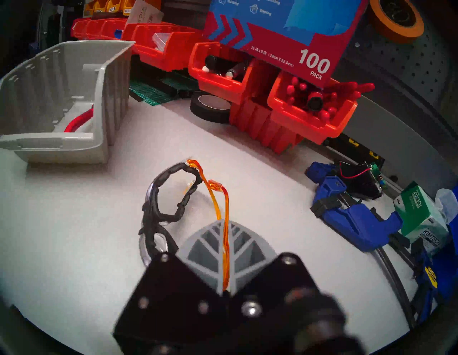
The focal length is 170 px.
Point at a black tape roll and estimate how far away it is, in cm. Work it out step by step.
Location: (210, 107)
Endpoints: (190, 100), (229, 115)
Size in the image = sqrt((229 - 190)**2 + (115 - 100)**2) = 42 px
Physical size ~ 9.3 cm
Distance = focal length * physical size / size in the image = 170 * 9.3 / 42 = 37.6 cm
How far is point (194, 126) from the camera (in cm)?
34.5
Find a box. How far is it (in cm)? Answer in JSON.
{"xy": [302, 37], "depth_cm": 17.0}
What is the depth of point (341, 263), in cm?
20.2
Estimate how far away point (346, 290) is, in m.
0.176
